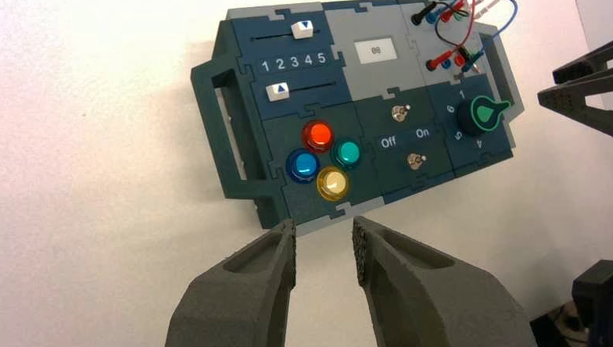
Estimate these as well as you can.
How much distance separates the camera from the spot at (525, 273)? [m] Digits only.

0.513

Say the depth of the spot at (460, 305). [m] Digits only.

0.072

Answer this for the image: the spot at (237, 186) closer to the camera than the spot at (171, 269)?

Yep.

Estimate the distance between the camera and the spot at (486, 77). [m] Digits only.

0.422

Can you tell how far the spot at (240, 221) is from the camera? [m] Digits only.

0.370

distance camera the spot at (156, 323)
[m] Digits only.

0.327

